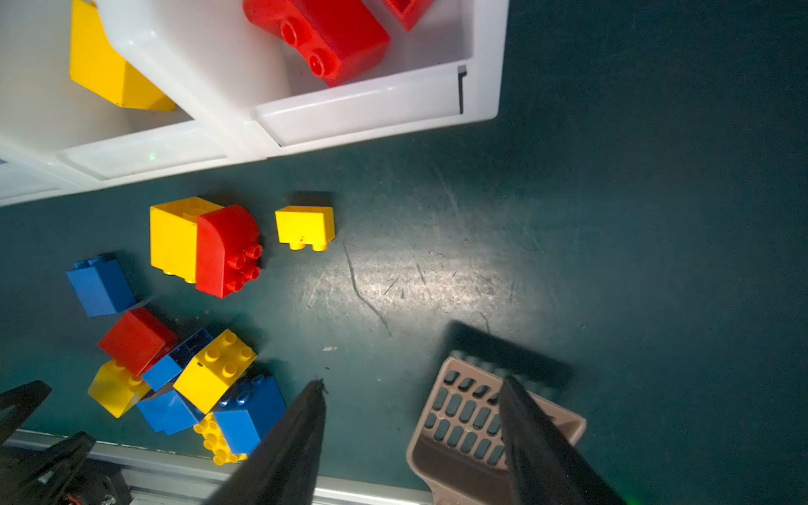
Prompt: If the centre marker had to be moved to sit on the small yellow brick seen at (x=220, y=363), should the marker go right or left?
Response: Left.

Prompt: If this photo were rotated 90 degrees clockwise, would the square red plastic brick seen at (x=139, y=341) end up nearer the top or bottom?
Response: Top.

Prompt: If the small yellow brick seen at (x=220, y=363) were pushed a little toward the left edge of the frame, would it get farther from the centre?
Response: Yes.

